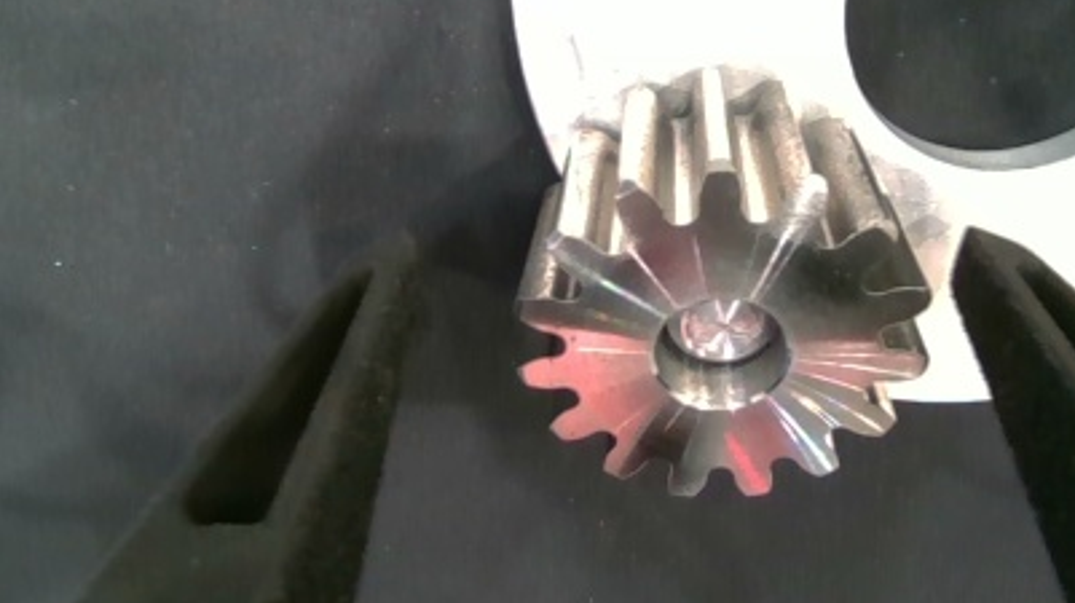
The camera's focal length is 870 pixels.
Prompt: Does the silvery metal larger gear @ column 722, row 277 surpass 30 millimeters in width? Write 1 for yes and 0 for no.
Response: 1

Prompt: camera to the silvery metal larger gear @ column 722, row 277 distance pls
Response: About 4 inches.

